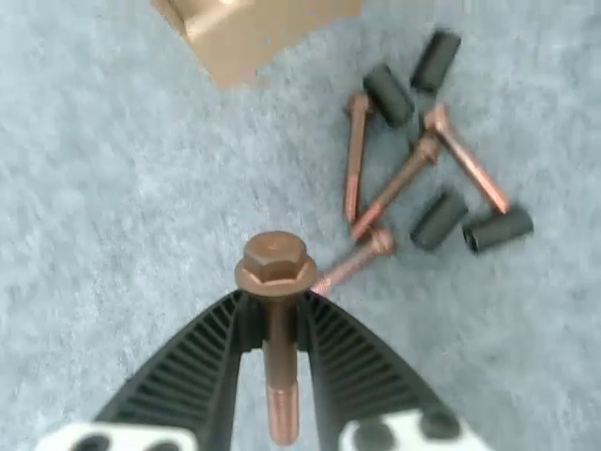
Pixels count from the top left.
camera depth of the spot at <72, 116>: 0.285 meters
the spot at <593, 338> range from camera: 0.250 meters
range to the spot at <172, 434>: 0.070 meters
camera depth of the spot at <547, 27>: 0.262 meters
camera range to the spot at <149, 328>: 0.272 meters
